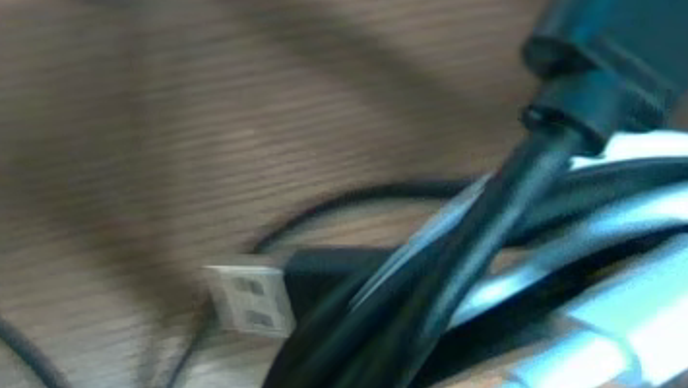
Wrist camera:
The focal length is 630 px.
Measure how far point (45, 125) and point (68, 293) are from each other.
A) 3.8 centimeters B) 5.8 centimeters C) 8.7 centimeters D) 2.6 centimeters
B)

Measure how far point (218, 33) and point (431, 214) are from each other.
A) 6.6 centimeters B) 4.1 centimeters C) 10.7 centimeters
C)

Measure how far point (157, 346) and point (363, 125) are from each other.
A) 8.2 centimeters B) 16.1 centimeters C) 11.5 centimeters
C)

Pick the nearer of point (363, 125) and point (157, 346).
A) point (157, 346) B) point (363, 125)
A)

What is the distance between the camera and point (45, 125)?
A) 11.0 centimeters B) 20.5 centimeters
B)

